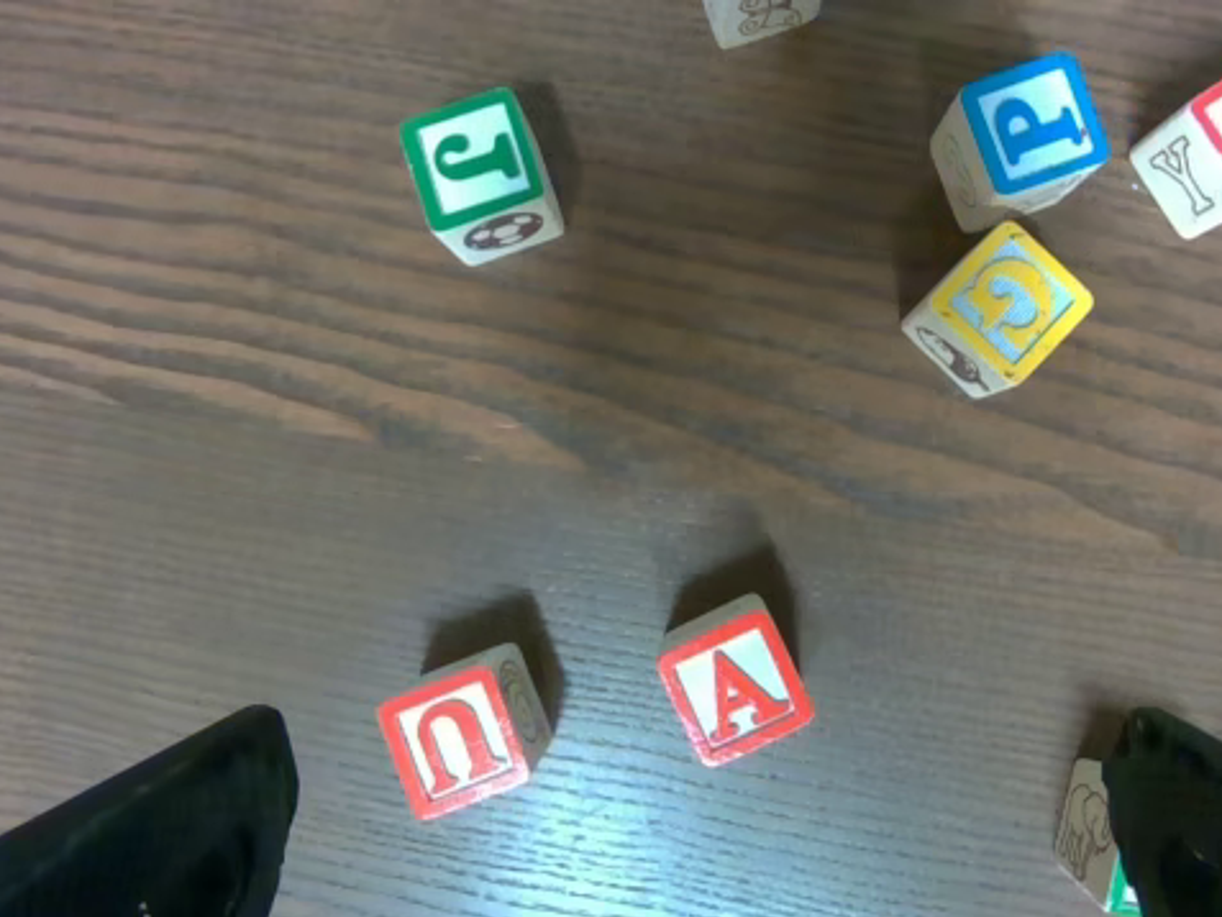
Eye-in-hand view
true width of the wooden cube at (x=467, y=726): 3.7 centimetres
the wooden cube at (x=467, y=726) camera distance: 19.9 centimetres
